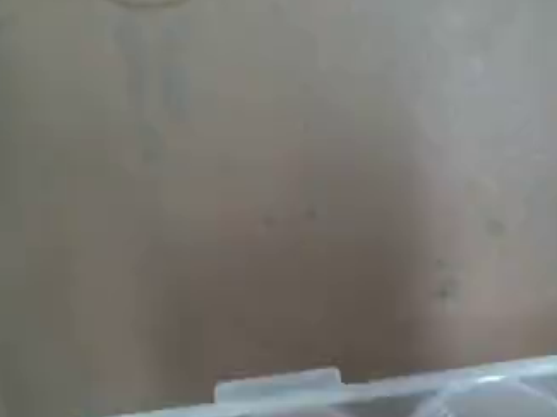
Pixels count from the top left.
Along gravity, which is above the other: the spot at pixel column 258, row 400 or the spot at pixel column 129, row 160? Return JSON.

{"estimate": "spot at pixel column 258, row 400"}

